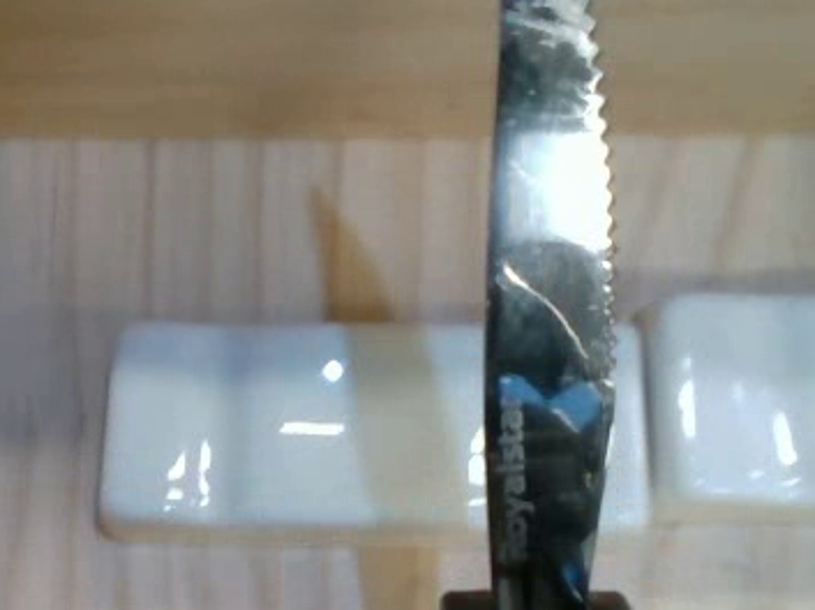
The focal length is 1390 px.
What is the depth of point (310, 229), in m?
0.296
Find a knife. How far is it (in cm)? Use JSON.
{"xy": [548, 329], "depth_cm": 15.9}
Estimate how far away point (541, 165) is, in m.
0.154
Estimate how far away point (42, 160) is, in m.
0.303
